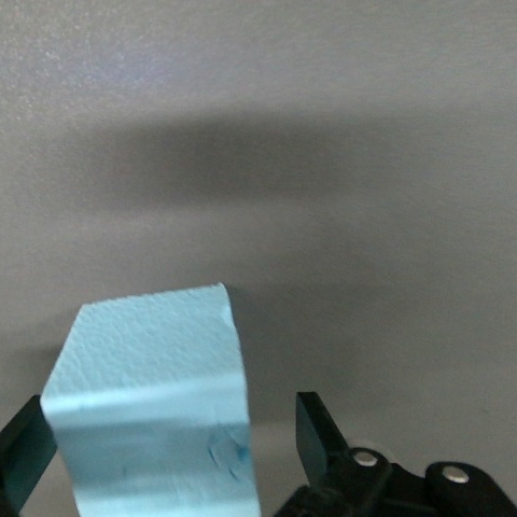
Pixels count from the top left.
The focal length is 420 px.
how far should the hand go to the side and up or down to be in front of the blue block located at (147, 408) -> 0.00 metres left, then 0.03 metres up
For this image, determine the depth of the blue block located at (147, 408). -> 0.11 metres
